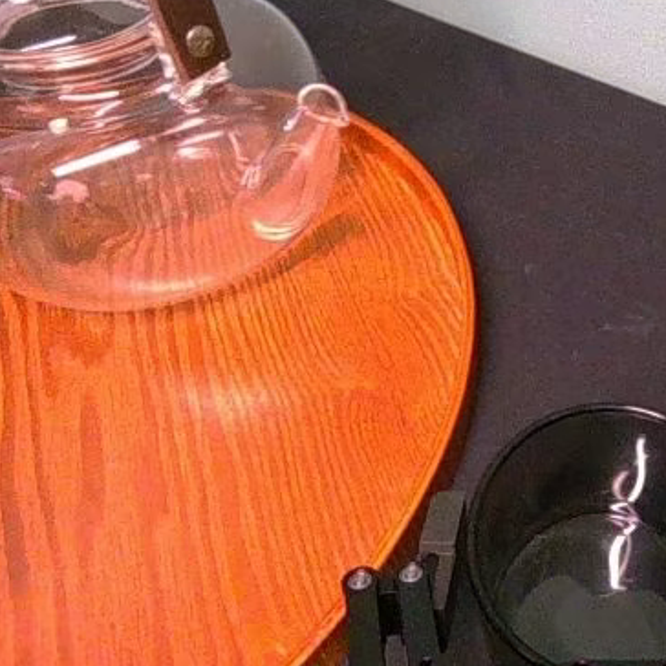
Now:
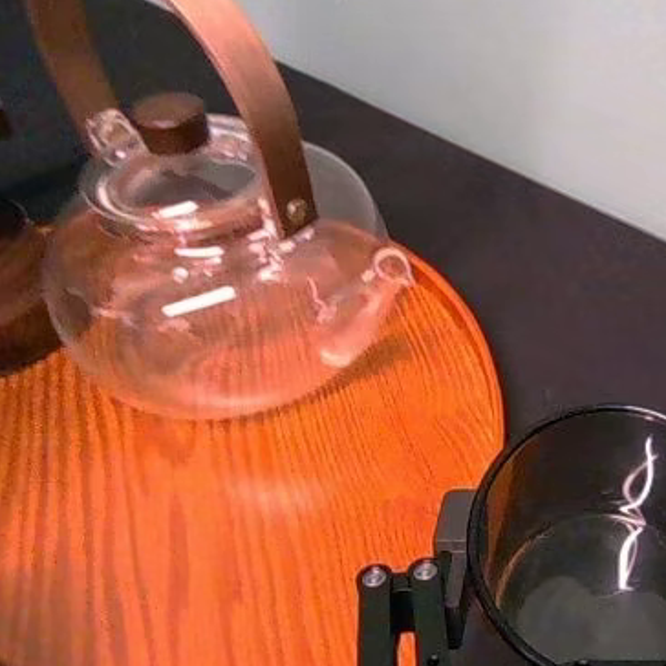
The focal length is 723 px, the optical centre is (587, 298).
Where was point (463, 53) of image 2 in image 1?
out of view
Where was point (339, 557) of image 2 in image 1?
[283, 457]
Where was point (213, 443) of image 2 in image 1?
[133, 337]
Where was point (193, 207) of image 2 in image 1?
[71, 40]
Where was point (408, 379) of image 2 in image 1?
[364, 260]
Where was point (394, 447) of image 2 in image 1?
[347, 334]
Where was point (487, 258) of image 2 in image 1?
[455, 130]
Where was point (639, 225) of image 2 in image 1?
[628, 90]
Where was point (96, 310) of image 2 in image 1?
out of view
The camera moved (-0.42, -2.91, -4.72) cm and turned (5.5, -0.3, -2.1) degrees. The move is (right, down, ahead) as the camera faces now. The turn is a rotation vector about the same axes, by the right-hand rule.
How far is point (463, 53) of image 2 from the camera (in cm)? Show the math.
Same point in image 1: out of view, so can't triangulate
Depth by eye ~ 46.3 cm
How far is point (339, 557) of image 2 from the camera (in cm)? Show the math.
Same point in image 1: (283, 457)
Lens distortion: small
Without the rotation = (283, 457) rotated by (-5.5, 0.3, 2.1) degrees = (273, 520)
Shift in x = 273 - 339 = -66 px
Pixels from centre = 273 - 587 = -314 px
Depth = (focal length * move right - pixels from centre * move ahead) / shift = (723 * (-0.42) - (-314) * (-4.72)) / (-66) = (-303.66 - 1482.08) / (-66) = -1785.74 / (-66) = 27.1 cm
